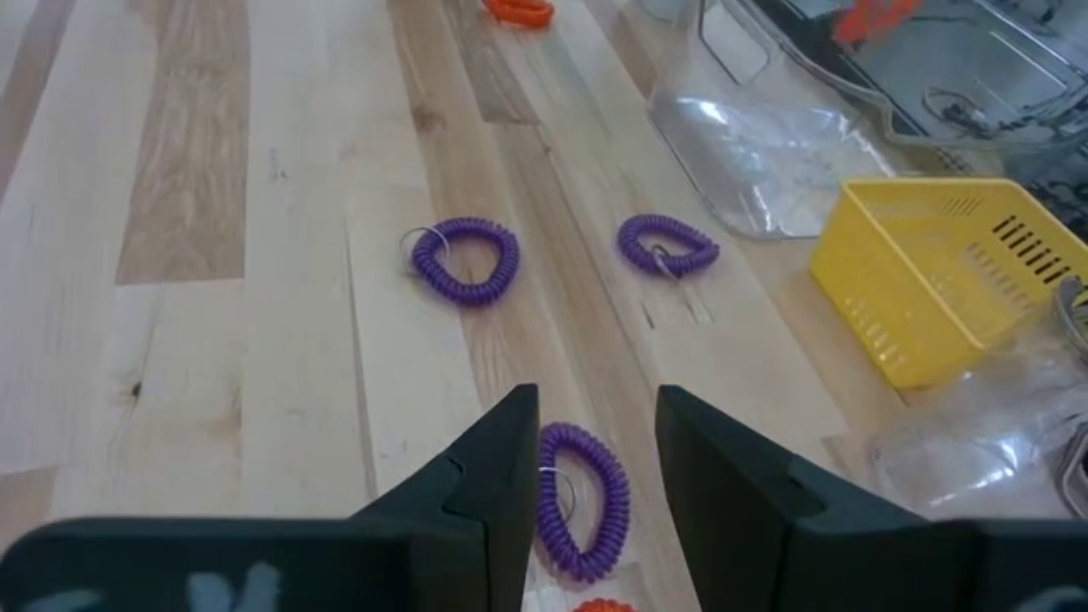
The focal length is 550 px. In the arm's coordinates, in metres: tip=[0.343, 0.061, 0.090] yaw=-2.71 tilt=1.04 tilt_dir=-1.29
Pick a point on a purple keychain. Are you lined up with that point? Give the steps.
Purple keychain: pixel (565, 436)
Going straight down, the gripper lands at: (500, 543)
Error right in the image ≈ 0.022 m
Error up in the image ≈ 0.041 m
Image right, in the arm's axes = (cos(yaw), sin(yaw)) = (cos(-2.71), sin(-2.71)) = (-0.908, -0.418)
Image up, in the arm's axes = (-sin(yaw), cos(yaw)) = (0.418, -0.908)
Move = error right × image right + error up × image up = 0.022 × (-0.908, -0.418) + 0.041 × (0.418, -0.908) = (-0.003, -0.046) m
New position = tip + move = (0.343, 0.061) + (-0.003, -0.046) = (0.340, 0.015) m
Distance to move = √((-0.003)² + (-0.046)²) = 0.046 m
Lined up (within 0.02 m)? 0.046 ≥ 0.02, so no
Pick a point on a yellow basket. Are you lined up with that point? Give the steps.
Yellow basket: pixel (942, 255)
Going straight down, the gripper lands at: (500, 543)
Error right in the image ≈ 0.277 m
Error up in the image ≈ 0.194 m
Image right, in the arm's axes = (cos(yaw), sin(yaw)) = (cos(-2.71), sin(-2.71)) = (-0.908, -0.418)
Image up, in the arm's axes = (-sin(yaw), cos(yaw)) = (0.418, -0.908)
Move = error right × image right + error up × image up = 0.277 × (-0.908, -0.418) + 0.194 × (0.418, -0.908) = (-0.170, -0.292) m
New position = tip + move = (0.343, 0.061) + (-0.170, -0.292) = (0.173, -0.231) m
Distance to move = √((-0.170)² + (-0.292)²) = 0.338 m
Lined up (within 0.02 m)? 0.338 ≥ 0.02, so no
